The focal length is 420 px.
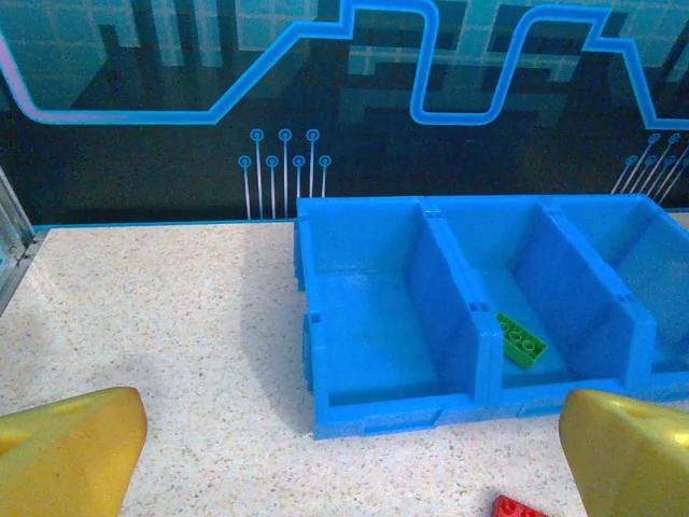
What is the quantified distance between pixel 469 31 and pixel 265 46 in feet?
0.809

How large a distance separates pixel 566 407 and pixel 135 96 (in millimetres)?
551

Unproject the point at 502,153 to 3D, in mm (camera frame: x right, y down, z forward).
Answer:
(238, -157, 629)

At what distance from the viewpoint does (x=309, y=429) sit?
1.292ft

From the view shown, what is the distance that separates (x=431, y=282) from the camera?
1.503 ft

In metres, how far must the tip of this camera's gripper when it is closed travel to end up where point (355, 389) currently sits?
0.347

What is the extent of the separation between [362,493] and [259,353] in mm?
172

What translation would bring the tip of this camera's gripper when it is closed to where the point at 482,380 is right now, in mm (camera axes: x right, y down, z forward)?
(118, 72, 268)

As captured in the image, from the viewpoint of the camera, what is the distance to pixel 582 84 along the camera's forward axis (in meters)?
0.573

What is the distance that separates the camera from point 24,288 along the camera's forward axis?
489 mm

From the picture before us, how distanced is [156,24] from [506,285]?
1.706ft

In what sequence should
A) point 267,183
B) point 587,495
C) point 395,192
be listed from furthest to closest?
1. point 395,192
2. point 267,183
3. point 587,495

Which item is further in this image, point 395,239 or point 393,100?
point 393,100

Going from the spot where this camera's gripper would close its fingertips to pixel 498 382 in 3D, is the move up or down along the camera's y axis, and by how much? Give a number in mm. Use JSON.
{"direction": "down", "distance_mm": 75}

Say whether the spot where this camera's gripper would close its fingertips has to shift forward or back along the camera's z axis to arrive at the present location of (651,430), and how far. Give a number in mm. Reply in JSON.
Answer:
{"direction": "back", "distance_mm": 24}

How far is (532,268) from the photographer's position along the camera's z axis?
53.0 cm

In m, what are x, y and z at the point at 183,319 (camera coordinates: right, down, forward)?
(-0.183, 0.070, 0.475)

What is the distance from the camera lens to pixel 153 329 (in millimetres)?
461

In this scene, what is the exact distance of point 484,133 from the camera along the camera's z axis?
60.1 centimetres

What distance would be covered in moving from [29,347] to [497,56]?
637 millimetres

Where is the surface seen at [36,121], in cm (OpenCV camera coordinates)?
(-37.0, -16.4, 49.7)

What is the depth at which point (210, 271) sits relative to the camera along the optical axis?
20.94 inches

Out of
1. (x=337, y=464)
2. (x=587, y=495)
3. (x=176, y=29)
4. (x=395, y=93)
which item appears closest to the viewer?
(x=587, y=495)

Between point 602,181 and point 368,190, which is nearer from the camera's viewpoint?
point 368,190

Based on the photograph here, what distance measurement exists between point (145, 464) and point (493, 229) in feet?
1.493

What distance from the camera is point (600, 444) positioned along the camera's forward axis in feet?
0.260
